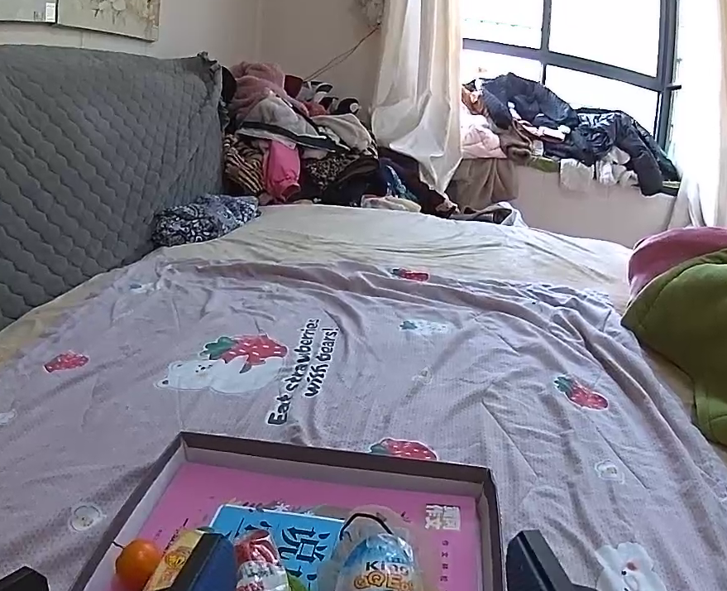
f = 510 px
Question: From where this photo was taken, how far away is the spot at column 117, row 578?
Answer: 31.1 centimeters.

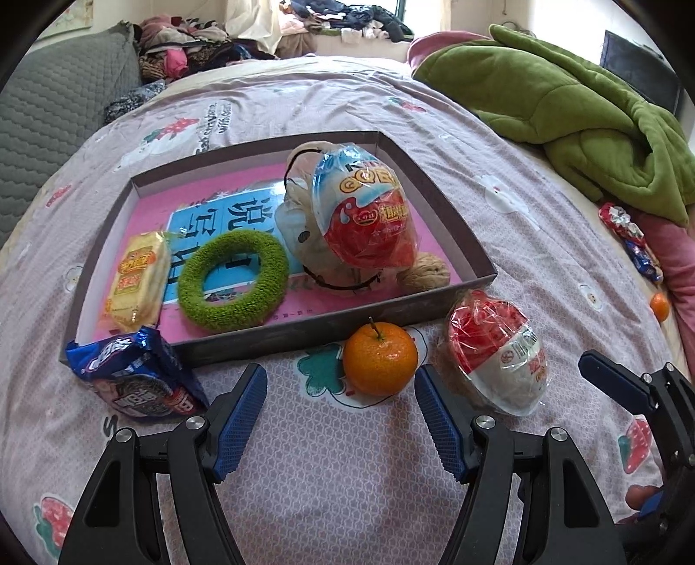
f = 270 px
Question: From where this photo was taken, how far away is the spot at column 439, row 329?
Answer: 15.8 centimeters.

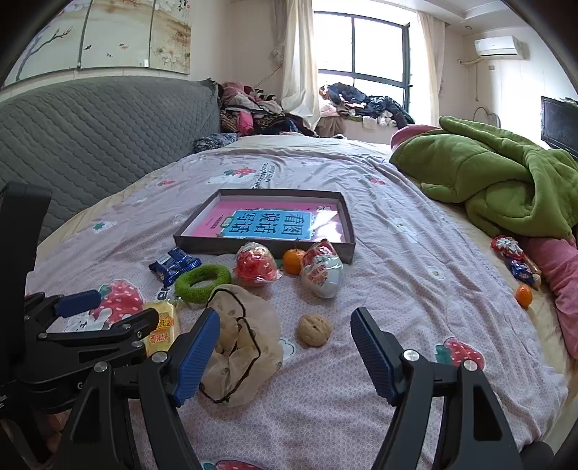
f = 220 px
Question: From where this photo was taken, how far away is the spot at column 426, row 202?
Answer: 53.0 centimeters.

